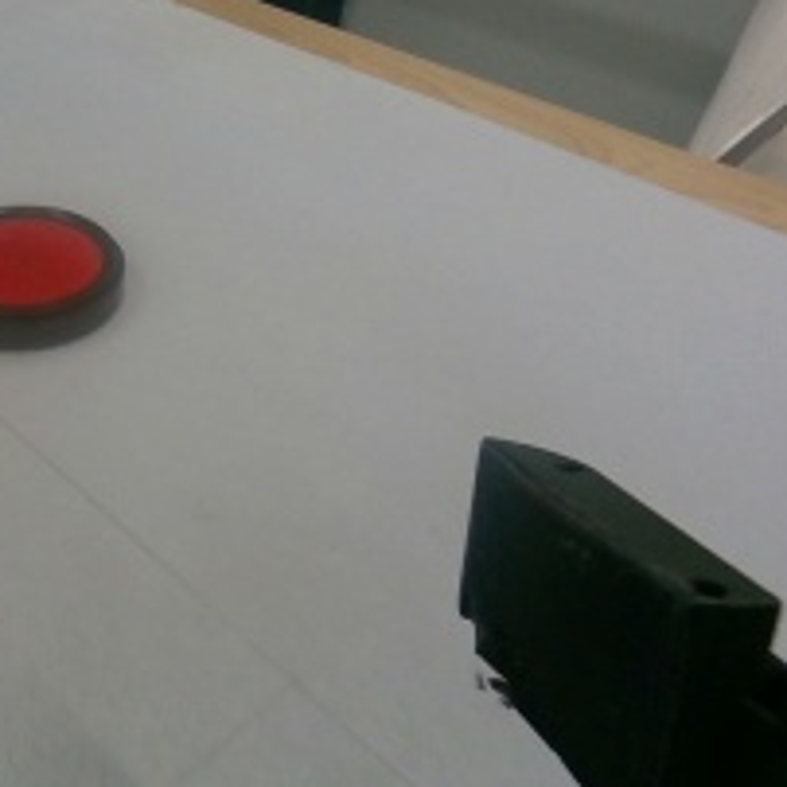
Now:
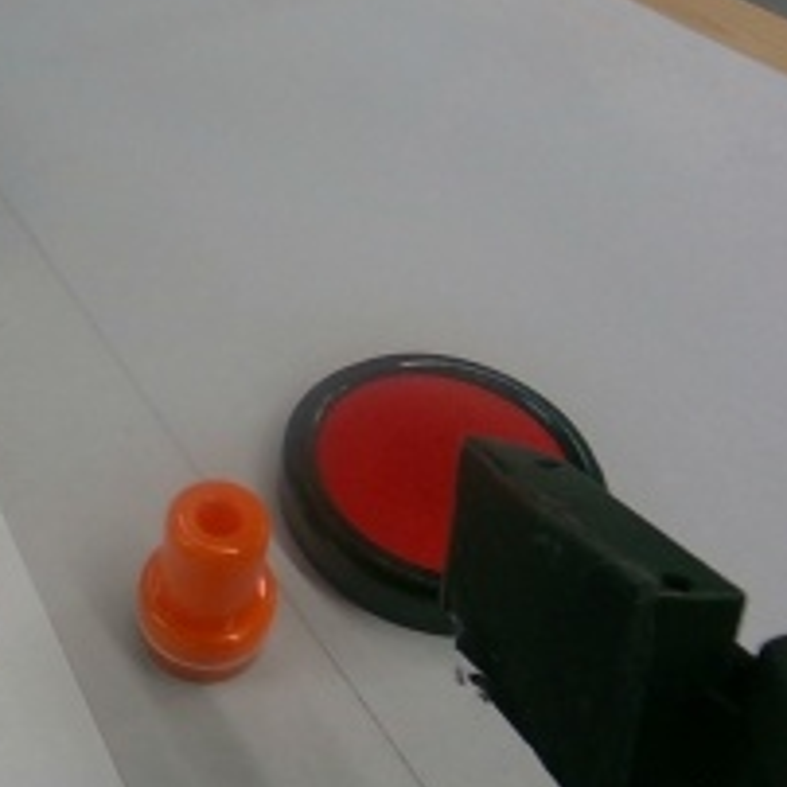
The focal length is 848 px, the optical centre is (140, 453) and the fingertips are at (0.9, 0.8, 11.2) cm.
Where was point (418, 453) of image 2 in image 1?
[5, 256]
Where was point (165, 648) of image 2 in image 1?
out of view
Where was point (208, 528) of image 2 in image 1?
out of view
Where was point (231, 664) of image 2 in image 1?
out of view
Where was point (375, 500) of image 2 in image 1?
out of view
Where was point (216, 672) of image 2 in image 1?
out of view
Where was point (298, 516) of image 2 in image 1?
out of view
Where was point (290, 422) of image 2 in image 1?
out of view
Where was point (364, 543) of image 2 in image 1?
out of view
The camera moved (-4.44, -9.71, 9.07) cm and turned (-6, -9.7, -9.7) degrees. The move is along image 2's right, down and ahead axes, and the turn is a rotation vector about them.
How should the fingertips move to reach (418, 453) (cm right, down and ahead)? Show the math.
Match in image 1: (5, 256)
Lens distortion: small
Without the rotation = (5, 256) rotated by (6, 9.7, 9.7) degrees = (191, 154)
Shift in y = 154 - 453 = -299 px
Pixels from centre = 154 - 453 = -299 px
Depth = (focal length * move down - pixels from centre * move ahead) / shift = (848 * (-9.71) - (-299) * 9.07) / (-299) = (-8234.08 - (-2711.93)) / (-299) = -5522.15 / (-299) = 18.5 cm
Right of the camera = (x - centre x) * depth / focal length = (418 - 140) * 18.5 / 848 = 6.1 cm
Down from the camera = (y - centre y) * depth / focal length = (453 - 453) * 18.5 / 848 = 0.0 cm
From the fingertips = (right, down, depth) - fingertips = (6.1, 0.0, 18.5) - (0.9, 0.8, 11.2) = (5.2, -0.8, 7.3) cm
Is that point where the fingertips would close? no
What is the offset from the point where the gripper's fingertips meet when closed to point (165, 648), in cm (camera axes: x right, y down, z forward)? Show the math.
Match in image 1: out of view, so can't triangulate
Depth by eye ≈ 15.6 cm
Right of the camera = (x - centre x) * depth / focal length = (165 - 140) * 15.6 / 848 = 0.5 cm
Down from the camera = (y - centre y) * depth / focal length = (648 - 453) * 15.6 / 848 = 3.6 cm
From the fingertips = (right, down, depth) - fingertips = (0.5, 3.6, 15.6) - (0.9, 0.8, 11.2) = (-0.4, 2.8, 4.4) cm
Is that point where the fingertips would close? no
